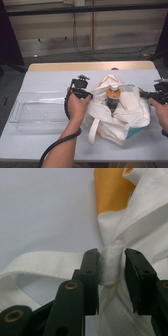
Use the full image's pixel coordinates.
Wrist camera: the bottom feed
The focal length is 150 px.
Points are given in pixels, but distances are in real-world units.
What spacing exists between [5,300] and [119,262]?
9.4 centimetres

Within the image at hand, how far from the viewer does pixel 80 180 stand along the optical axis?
0.657 ft

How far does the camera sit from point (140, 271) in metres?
0.075

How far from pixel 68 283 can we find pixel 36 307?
0.082 meters

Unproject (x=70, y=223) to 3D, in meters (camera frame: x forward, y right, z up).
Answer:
(0.181, -0.015, 0.033)

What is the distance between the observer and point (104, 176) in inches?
6.39

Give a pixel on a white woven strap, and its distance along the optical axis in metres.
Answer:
[110,264], 0.098 metres

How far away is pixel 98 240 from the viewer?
7.00 inches

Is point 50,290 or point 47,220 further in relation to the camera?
point 47,220

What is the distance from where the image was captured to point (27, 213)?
17.9 centimetres

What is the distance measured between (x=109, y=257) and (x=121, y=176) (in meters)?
0.098

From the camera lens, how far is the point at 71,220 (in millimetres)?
182

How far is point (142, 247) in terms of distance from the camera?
0.123 metres

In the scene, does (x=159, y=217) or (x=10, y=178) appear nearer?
(x=159, y=217)

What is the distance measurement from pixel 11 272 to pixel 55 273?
0.030 m

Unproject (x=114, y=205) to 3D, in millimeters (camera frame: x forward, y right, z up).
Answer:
(160, 33, 50)

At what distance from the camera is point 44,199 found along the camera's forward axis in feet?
0.611

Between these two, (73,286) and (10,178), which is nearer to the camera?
(73,286)
